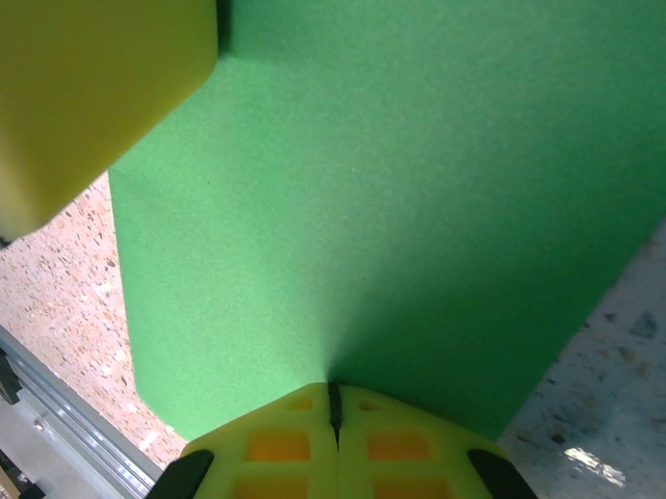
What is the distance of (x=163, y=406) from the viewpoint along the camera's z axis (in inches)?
6.31

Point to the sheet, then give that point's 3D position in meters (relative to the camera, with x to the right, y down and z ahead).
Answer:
(416,208), at (0.012, -0.007, 0.060)

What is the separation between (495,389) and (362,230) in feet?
0.11

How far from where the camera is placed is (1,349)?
0.29m

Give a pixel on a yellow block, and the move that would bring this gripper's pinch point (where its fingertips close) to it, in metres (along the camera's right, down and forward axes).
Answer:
[94, 94], offset (-0.028, -0.053, -0.048)

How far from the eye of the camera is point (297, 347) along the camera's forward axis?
9.2cm

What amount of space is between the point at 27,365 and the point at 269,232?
28.6 centimetres

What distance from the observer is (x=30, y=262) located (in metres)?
0.17

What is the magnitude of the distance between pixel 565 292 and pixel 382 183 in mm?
29

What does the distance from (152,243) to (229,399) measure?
5.3 centimetres

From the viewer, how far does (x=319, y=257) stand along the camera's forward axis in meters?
0.07

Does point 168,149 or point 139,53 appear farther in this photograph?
point 168,149

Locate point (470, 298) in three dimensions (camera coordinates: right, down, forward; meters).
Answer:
(0.021, 0.007, 0.062)

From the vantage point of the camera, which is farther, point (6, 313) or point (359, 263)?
point (6, 313)

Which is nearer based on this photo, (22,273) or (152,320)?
(152,320)

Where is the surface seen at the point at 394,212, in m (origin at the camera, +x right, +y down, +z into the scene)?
(0.009, -0.006, 0.063)

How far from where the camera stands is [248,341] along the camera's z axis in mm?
102

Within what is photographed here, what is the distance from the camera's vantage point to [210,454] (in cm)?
6.1

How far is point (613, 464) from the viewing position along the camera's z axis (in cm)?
6.2
